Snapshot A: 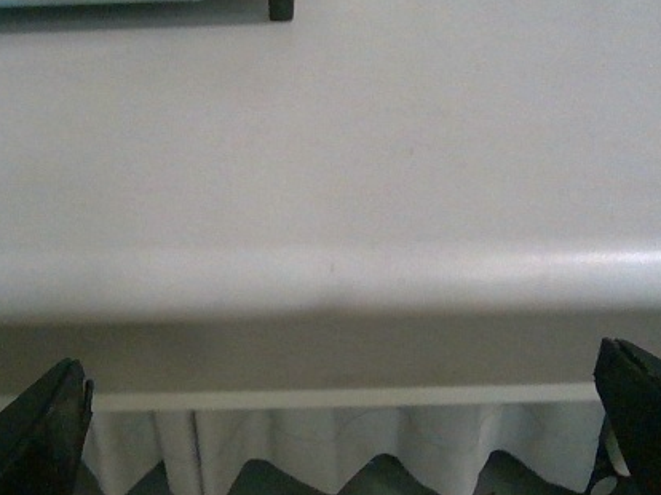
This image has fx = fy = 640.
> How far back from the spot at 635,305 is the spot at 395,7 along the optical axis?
25.9 centimetres
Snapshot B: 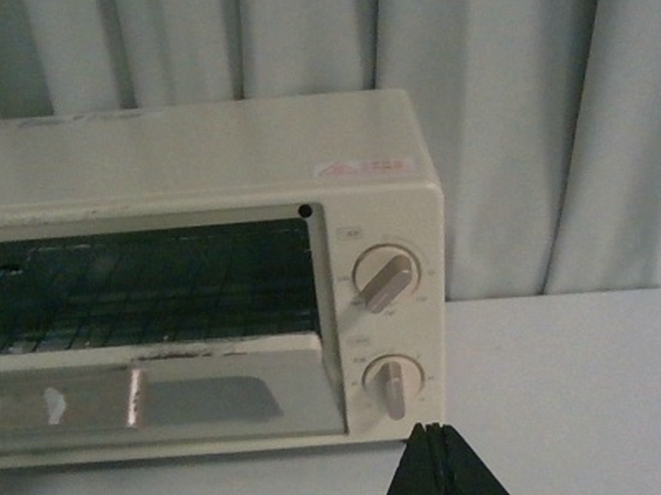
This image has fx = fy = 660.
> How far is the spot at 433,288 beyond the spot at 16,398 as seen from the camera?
7.4 centimetres
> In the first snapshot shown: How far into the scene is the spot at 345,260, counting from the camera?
24.0 centimetres
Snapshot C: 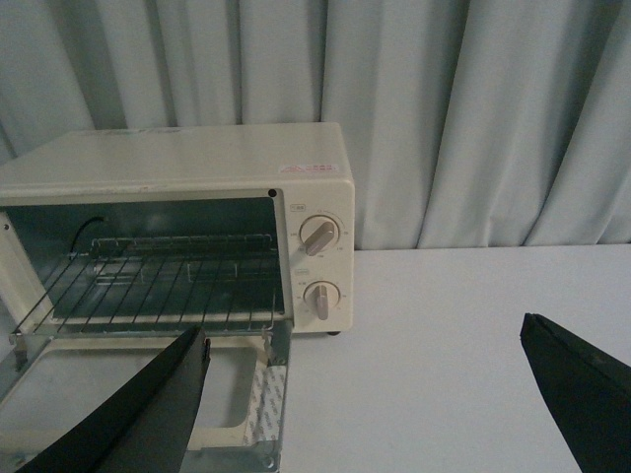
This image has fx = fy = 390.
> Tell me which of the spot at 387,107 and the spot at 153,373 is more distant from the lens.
the spot at 387,107
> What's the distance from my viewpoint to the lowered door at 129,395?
7.4 centimetres
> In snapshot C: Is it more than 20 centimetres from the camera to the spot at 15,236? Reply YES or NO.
YES
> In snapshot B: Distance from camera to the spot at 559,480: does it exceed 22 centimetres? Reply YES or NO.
YES
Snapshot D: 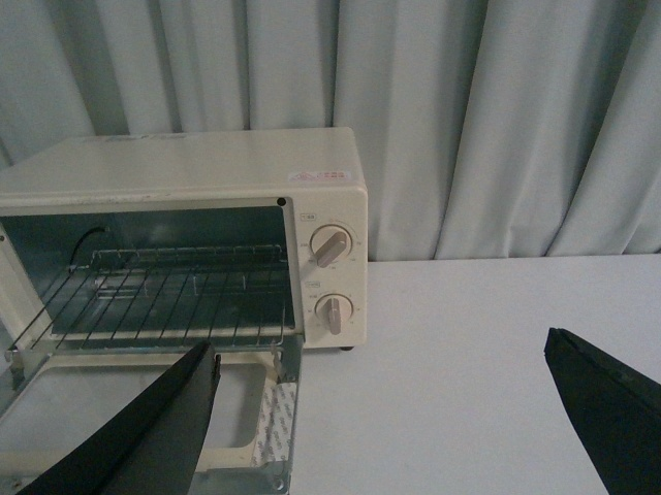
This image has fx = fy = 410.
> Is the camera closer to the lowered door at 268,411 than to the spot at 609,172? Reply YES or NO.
YES
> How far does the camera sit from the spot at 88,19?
44.2 centimetres
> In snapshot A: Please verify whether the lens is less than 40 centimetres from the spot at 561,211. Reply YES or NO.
YES
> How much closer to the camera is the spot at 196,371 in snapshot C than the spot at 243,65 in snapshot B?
41.3 centimetres
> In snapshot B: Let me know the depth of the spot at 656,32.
46.8 centimetres
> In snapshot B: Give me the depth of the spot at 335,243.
35.0 centimetres
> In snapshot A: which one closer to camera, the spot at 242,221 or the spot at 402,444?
the spot at 242,221
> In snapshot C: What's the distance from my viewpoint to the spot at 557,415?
8.8 centimetres
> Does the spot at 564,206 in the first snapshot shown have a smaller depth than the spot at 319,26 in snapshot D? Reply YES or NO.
YES
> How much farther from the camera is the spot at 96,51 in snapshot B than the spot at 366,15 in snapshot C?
7.1 centimetres
